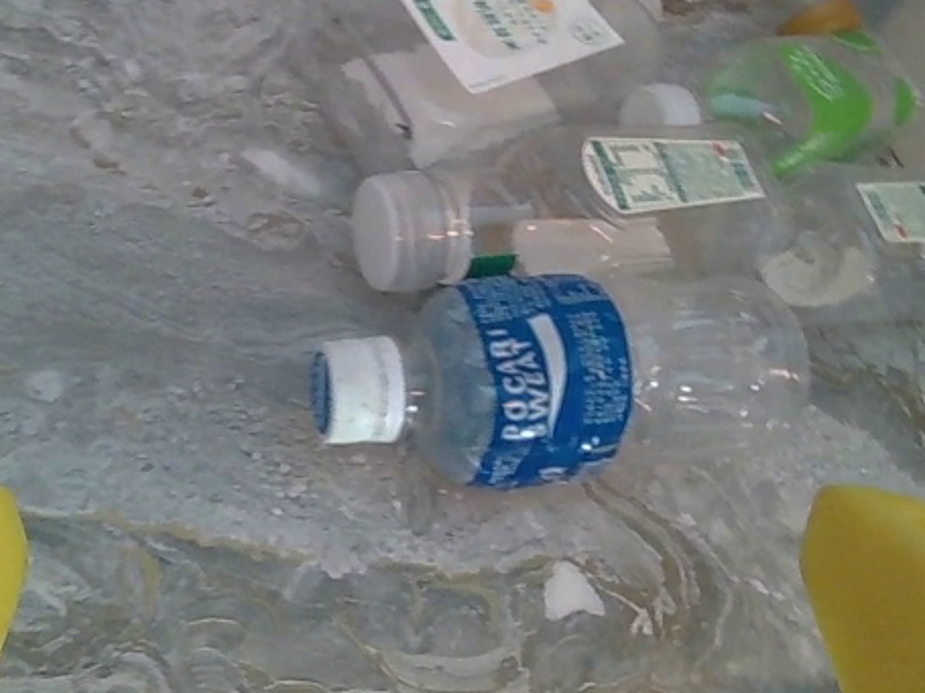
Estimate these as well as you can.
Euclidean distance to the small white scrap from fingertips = 19.5 cm.
